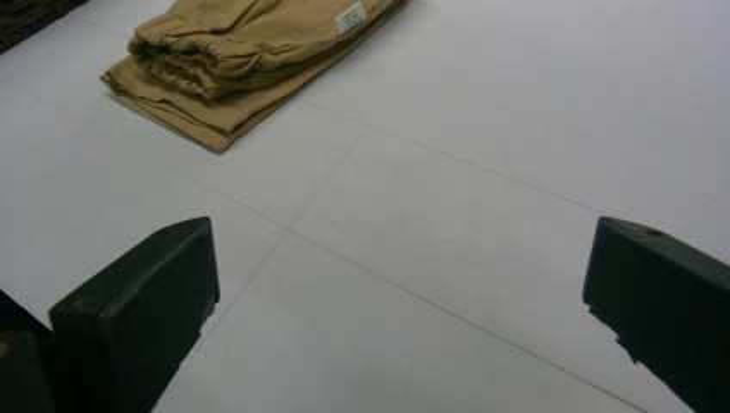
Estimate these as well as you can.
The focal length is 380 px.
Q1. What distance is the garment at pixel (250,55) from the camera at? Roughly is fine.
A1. Approx. 26 centimeters.

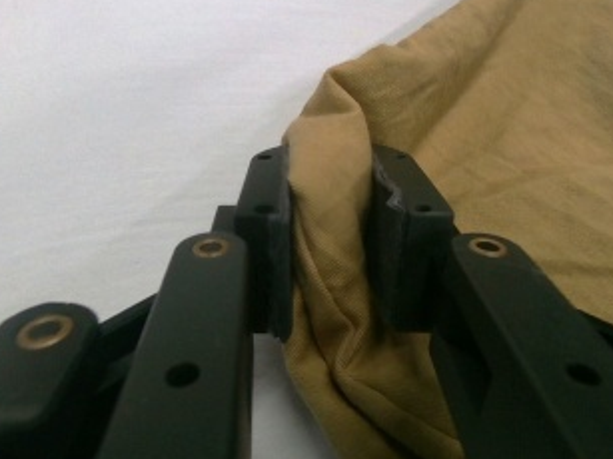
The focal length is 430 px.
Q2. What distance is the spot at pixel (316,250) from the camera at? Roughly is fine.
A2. Approx. 9 centimeters.

